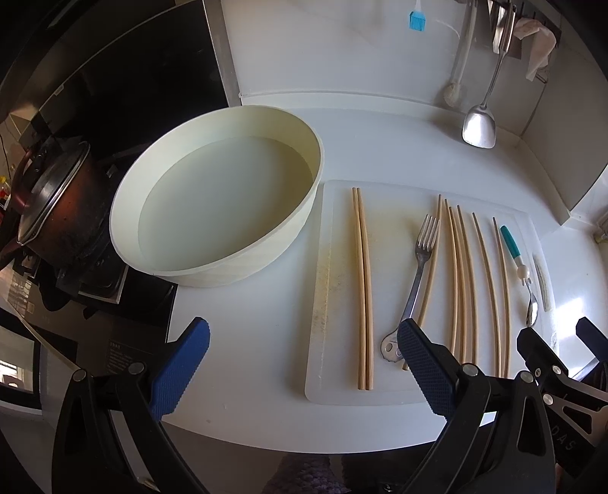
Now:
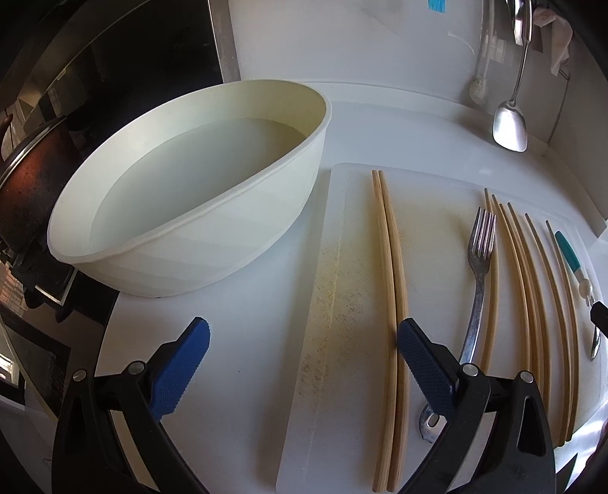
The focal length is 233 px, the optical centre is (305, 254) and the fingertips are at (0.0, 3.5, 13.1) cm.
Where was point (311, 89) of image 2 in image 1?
[304, 120]
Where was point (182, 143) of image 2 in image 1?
[199, 161]
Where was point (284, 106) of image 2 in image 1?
[283, 130]
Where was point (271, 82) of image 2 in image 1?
[270, 110]
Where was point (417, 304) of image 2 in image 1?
[377, 280]
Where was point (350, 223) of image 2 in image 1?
[336, 230]
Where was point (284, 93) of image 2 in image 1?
[282, 121]
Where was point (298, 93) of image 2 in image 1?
[294, 124]
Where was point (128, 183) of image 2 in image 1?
[160, 200]
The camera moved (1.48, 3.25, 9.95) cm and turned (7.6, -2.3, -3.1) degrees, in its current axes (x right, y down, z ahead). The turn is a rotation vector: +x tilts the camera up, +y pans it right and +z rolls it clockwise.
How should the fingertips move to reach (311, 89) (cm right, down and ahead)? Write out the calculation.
In image 1: (304, 120)
Lens distortion: too large to triangulate
Depth ≈ 18.1 cm
Right of the camera ≈ 0.6 cm
Down from the camera ≈ -15.7 cm
Offset = (right, down, depth) - fingertips = (0.6, -15.7, 18.1) - (0.0, 3.5, 13.1) = (0.6, -19.2, 5.0) cm
If I closed now, would that point be between the fingertips? no
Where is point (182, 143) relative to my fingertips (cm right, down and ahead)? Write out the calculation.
In image 1: (199, 161)
Lens distortion: too large to triangulate
Depth ≈ 25.0 cm
Right of the camera ≈ -16.0 cm
Down from the camera ≈ -14.5 cm
Offset = (right, down, depth) - fingertips = (-16.0, -14.5, 25.0) - (0.0, 3.5, 13.1) = (-16.0, -18.0, 11.9) cm
If I closed now, would that point be between the fingertips? no
